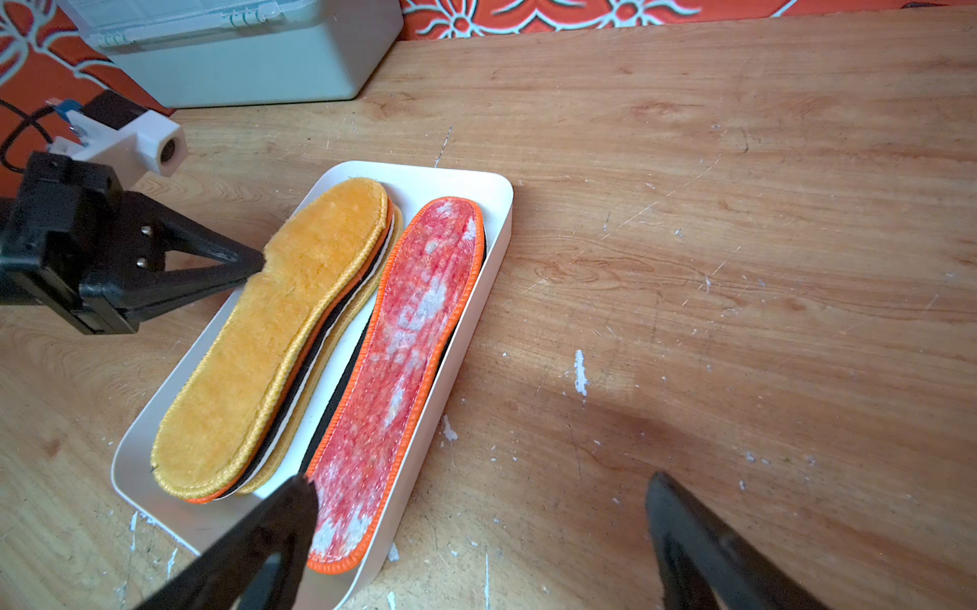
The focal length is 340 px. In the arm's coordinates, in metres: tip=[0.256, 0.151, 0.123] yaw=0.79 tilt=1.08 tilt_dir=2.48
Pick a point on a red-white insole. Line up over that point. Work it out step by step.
Red-white insole: pixel (407, 360)
Where the gripper would land: (521, 520)
Offset right in the image ≈ -0.064 m
Offset up in the image ≈ 0.079 m
Image right, in the arm's axes = (cos(yaw), sin(yaw)) = (cos(0.79), sin(0.79)) = (0.704, 0.710)
Image up, in the arm's axes = (-sin(yaw), cos(yaw)) = (-0.710, 0.704)
Move = offset right · image right + offset up · image up = -0.064 · (0.704, 0.710) + 0.079 · (-0.710, 0.704) = (-0.101, 0.010) m
Target = tip + move = (0.256, 0.151) + (-0.101, 0.010) = (0.155, 0.161) m
Distance to move = √((-0.101)² + 0.010²) = 0.101 m
Already lined up (within 0.02 m)? 0.101 ≥ 0.02, so no
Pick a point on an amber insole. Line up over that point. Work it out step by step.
Amber insole: pixel (275, 338)
Where the gripper would land: (521, 520)
Offset right in the image ≈ -0.161 m
Offset up in the image ≈ 0.099 m
Image right, in the arm's axes = (cos(yaw), sin(yaw)) = (cos(0.79), sin(0.79)) = (0.704, 0.710)
Image up, in the arm's axes = (-sin(yaw), cos(yaw)) = (-0.710, 0.704)
Move = offset right · image right + offset up · image up = -0.161 · (0.704, 0.710) + 0.099 · (-0.710, 0.704) = (-0.184, -0.045) m
Target = tip + move = (0.256, 0.151) + (-0.184, -0.045) = (0.072, 0.106) m
Distance to move = √((-0.184)² + (-0.045)²) = 0.189 m
Already lined up (within 0.02 m)? 0.189 ≥ 0.02, so no
